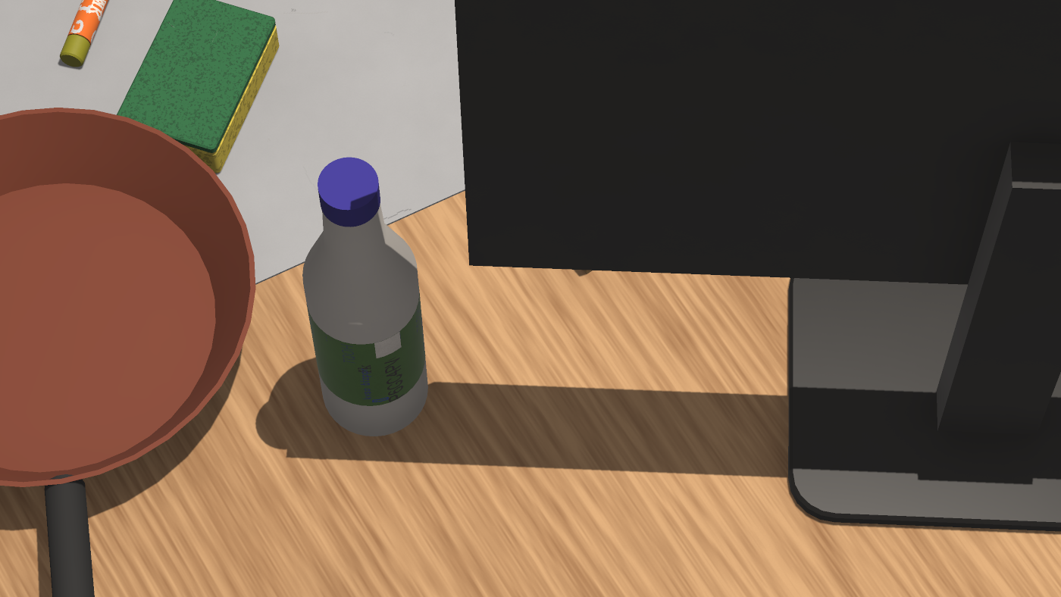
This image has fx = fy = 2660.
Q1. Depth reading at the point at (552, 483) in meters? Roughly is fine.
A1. 1.5

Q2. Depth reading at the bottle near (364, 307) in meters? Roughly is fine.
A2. 1.4

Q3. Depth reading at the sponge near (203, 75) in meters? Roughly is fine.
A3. 1.6

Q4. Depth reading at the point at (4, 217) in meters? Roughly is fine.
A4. 1.6

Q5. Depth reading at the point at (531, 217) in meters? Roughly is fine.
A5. 1.3

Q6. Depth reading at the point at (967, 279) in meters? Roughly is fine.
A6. 1.4

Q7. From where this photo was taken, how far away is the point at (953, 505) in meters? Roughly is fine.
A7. 1.5

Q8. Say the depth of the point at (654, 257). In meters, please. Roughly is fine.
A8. 1.4

